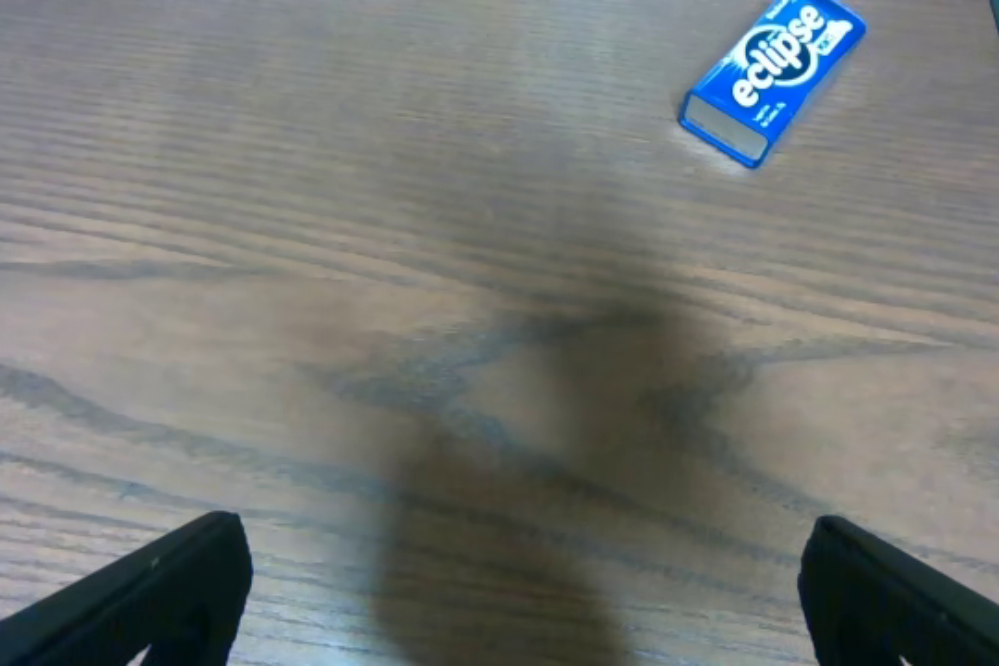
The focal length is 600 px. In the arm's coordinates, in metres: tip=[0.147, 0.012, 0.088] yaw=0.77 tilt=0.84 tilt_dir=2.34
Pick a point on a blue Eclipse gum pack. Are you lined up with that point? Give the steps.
Blue Eclipse gum pack: pixel (740, 108)
Where the gripper would land if lowered vertically: (516, 560)
Gap right in the picture: about 0.082 m
Gap up in the picture: about 0.161 m
Picture right, in the arm's axes = (cos(yaw), sin(yaw)) = (cos(0.77), sin(0.77)) = (0.718, 0.696)
Picture up, in the arm's axes = (-sin(yaw), cos(yaw)) = (-0.696, 0.718)
Move = gap right * picture right + gap up * picture up = 0.082 * (0.718, 0.696) + 0.161 * (-0.696, 0.718) = (-0.053, 0.173) m
Target = tip + move = (0.147, 0.012) + (-0.053, 0.173) = (0.094, 0.185) m
Distance to move = sqrt((-0.053)^2 + 0.173^2) = 0.181 m
Lined up (within 0.02 m)? 0.181 >= 0.02, so no
